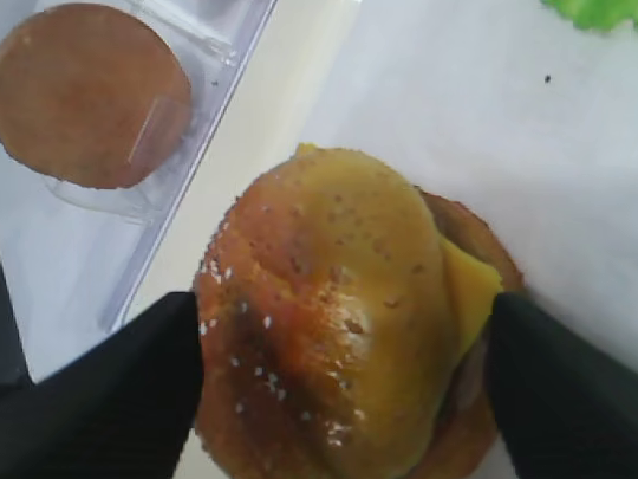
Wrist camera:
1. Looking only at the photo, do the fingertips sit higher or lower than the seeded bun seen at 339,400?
Higher.
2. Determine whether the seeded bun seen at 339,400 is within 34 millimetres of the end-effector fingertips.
Yes.
